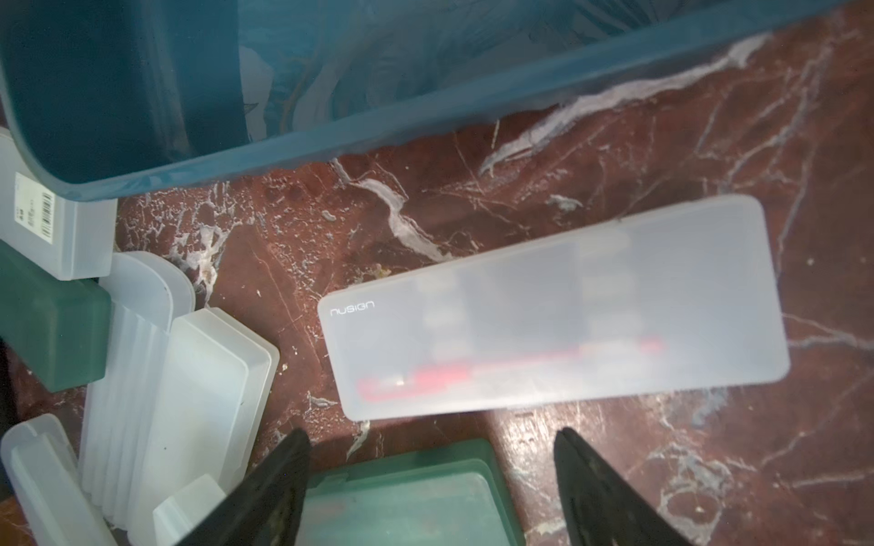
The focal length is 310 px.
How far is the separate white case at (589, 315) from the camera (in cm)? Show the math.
Actual size ≈ 19.9 cm
Endpoints: (330, 361), (775, 283)
Size in pixels = √((775 - 330)² + (361 - 283)²) = 452 px
Distance from the camera = focal length · actual size / size in pixels = 310 · 19.9 / 452 = 13.6 cm
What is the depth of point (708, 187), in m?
0.137
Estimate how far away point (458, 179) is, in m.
0.167
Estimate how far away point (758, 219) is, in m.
0.114
